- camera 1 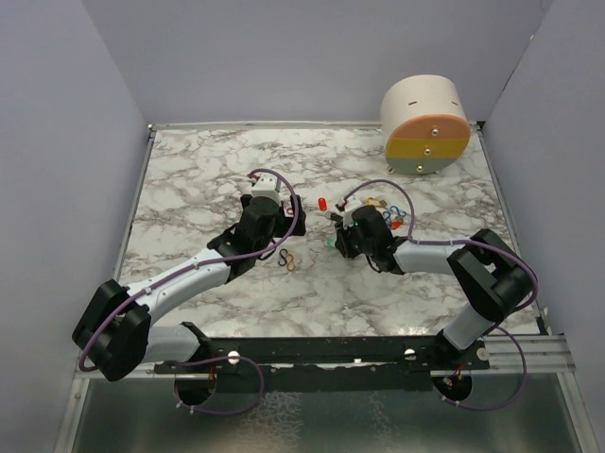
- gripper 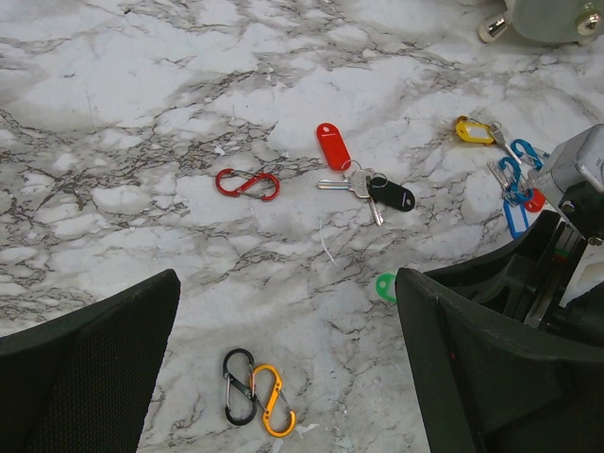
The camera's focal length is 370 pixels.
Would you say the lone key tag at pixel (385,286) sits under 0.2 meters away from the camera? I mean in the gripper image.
No
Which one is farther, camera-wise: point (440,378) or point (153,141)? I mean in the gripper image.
That would be point (153,141).
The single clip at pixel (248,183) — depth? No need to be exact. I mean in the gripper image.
Somewhere near 0.30 meters.
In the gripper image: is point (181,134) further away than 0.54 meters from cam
No
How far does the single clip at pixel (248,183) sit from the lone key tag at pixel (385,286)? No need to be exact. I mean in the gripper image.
About 0.14 meters.
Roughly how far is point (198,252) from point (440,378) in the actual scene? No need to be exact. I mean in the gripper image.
About 0.21 meters.
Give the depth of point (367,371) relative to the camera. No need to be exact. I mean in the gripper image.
0.29 meters, roughly.
